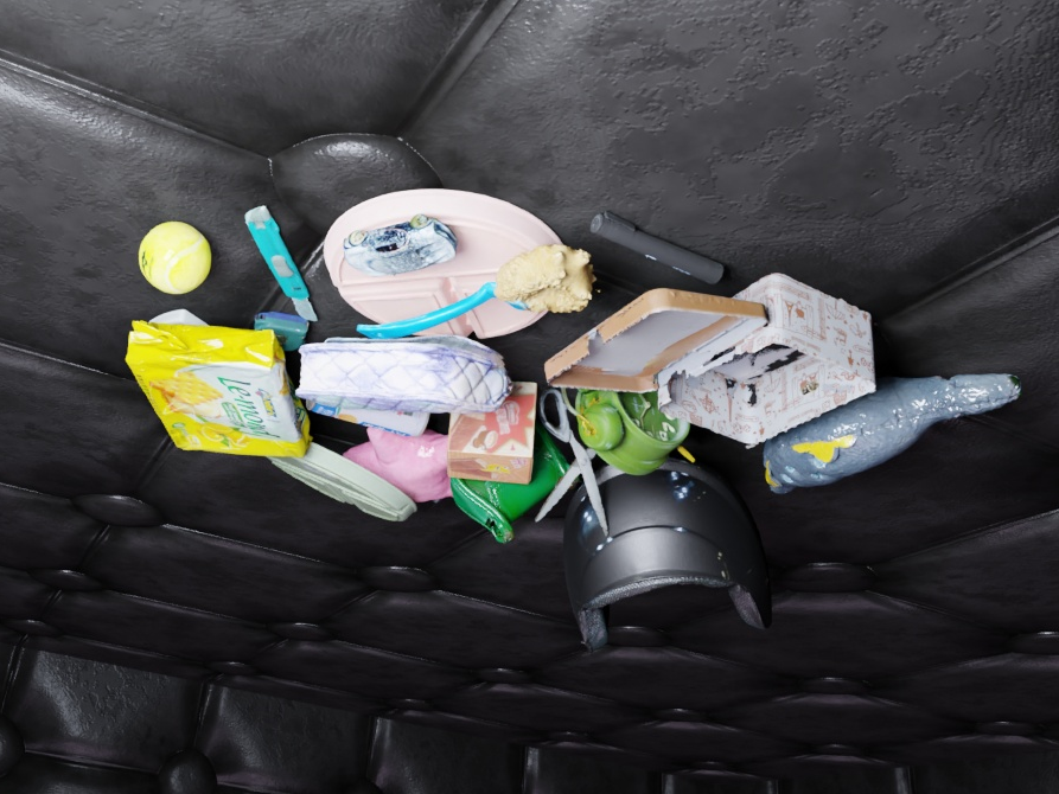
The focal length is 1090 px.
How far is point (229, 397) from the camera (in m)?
1.14
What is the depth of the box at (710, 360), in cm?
101.8
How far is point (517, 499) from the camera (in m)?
1.24
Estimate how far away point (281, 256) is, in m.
1.04
